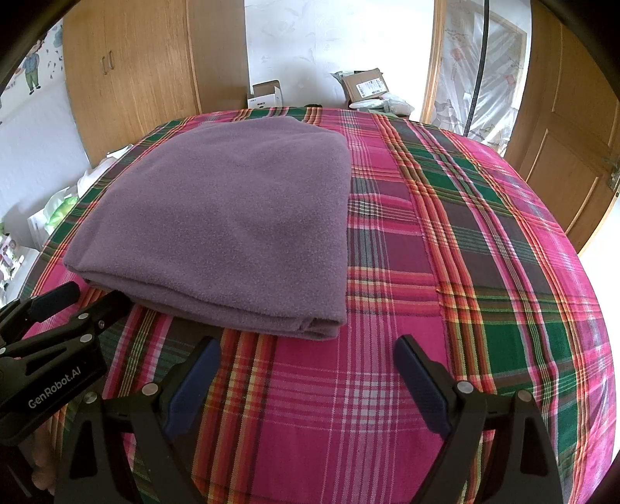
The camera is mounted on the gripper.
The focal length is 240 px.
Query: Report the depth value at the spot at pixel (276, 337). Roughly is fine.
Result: 12cm.
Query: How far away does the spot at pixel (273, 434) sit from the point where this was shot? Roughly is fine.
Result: 9cm.
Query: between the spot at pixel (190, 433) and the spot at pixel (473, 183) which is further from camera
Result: The spot at pixel (473, 183).
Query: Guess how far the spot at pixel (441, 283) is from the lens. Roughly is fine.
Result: 14cm.
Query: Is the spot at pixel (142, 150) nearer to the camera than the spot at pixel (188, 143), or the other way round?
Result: The spot at pixel (188, 143).
